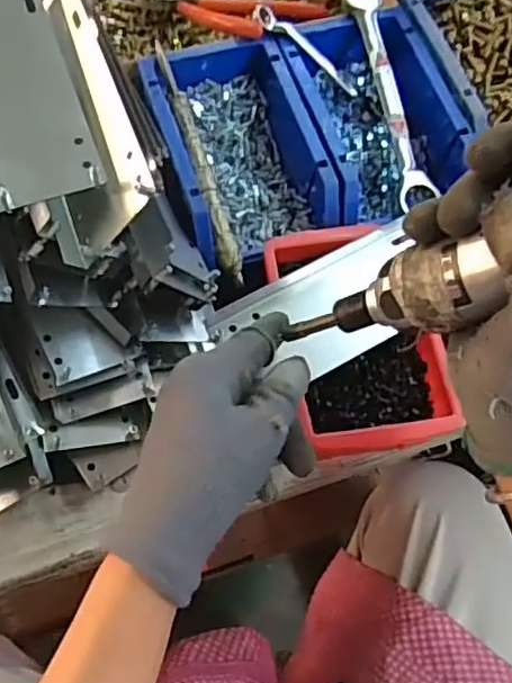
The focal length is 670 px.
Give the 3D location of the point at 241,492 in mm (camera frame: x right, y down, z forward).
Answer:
(-7, 69, 304)

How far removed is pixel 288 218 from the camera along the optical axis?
488 mm

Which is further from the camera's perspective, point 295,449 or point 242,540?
point 242,540

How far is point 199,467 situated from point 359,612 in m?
0.389

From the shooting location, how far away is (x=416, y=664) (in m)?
0.539

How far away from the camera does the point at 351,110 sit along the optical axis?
52.7 centimetres

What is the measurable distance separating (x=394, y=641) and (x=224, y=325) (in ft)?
1.068

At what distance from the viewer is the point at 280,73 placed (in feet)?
1.605

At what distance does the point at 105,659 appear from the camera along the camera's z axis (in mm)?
281

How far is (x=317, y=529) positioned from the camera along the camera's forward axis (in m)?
0.914

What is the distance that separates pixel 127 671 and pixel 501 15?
20.25 inches

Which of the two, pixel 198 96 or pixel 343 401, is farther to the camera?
pixel 198 96

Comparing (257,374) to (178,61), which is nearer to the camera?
(257,374)

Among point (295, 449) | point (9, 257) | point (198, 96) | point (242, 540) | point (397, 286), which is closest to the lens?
point (397, 286)

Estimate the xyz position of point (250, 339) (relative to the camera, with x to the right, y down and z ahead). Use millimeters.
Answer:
(-4, 0, 356)

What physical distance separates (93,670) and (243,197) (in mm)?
331

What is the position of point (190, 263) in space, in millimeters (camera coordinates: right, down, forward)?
(-43, -48, 430)

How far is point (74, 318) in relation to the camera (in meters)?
0.413

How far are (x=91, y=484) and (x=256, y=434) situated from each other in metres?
0.148

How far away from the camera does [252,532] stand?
78.2 centimetres

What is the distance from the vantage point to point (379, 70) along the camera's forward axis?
50.9cm

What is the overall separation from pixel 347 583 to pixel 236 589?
20.25 inches

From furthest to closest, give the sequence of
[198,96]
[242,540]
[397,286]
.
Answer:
[242,540]
[198,96]
[397,286]
